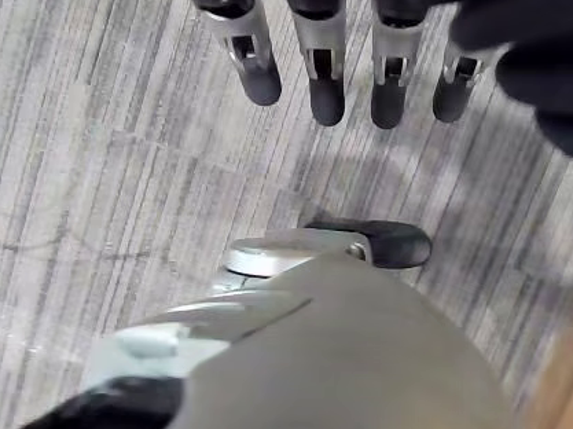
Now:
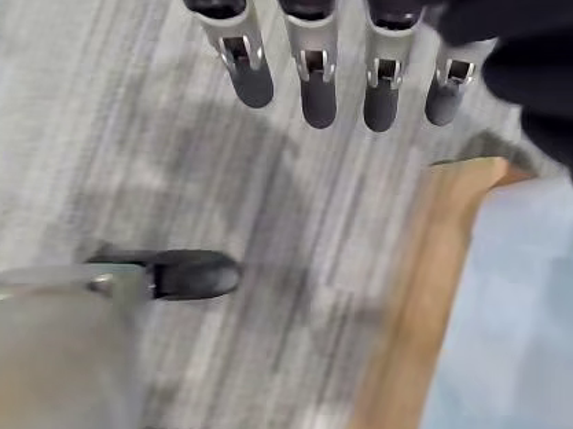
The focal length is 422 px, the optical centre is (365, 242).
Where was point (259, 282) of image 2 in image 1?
[447, 257]
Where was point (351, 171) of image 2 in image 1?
hidden
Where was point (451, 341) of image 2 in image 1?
out of view
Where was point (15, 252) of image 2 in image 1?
[253, 213]
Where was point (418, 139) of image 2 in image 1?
out of view
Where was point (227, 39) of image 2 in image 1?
on the gripper
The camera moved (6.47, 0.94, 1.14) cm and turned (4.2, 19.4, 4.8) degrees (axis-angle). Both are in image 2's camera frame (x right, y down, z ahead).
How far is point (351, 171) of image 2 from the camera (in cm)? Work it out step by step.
Same point in image 1: hidden, so can't triangulate
Estimated depth: about 62.5 cm
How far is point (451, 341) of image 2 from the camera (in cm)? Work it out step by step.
Same point in image 1: out of view, so can't triangulate
Estimated depth: about 55.6 cm
